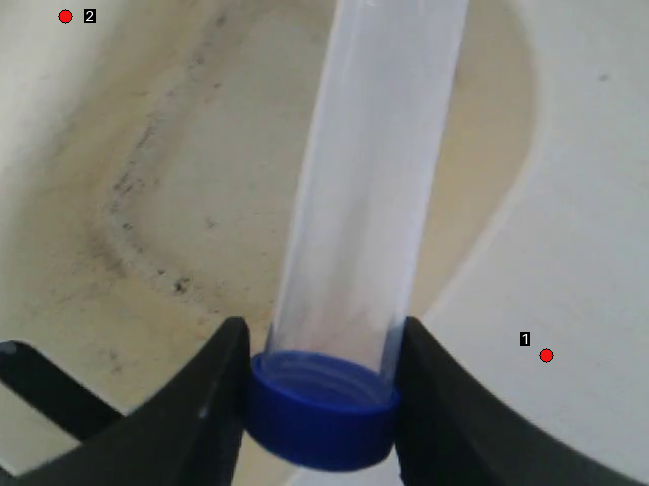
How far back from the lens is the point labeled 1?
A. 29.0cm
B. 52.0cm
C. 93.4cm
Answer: A.
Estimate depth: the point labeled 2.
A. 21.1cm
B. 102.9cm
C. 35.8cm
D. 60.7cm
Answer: A.
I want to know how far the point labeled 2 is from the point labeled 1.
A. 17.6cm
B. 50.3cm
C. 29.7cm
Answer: C.
